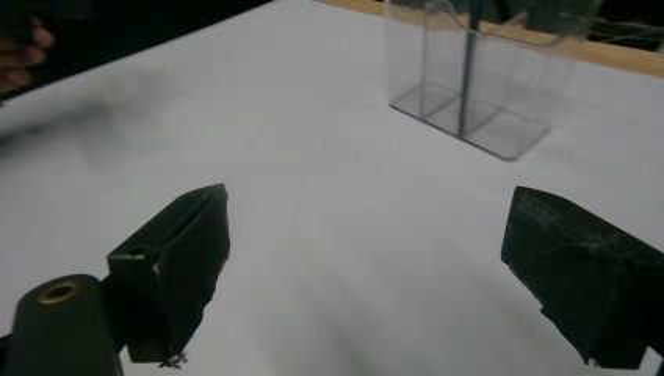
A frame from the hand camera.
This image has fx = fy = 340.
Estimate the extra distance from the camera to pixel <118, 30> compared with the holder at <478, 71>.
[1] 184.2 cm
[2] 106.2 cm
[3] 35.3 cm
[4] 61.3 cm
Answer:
[4]
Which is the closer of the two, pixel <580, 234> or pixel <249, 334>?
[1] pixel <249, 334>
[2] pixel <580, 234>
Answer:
[2]
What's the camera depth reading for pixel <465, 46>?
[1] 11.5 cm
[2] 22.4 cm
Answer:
[2]
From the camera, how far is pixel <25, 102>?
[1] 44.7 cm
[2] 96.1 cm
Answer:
[1]
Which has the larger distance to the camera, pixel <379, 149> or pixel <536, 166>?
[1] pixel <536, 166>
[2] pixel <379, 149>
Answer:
[2]
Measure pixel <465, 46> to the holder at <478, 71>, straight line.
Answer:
1.8 cm.
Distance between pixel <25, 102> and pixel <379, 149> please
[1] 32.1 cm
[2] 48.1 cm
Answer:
[2]
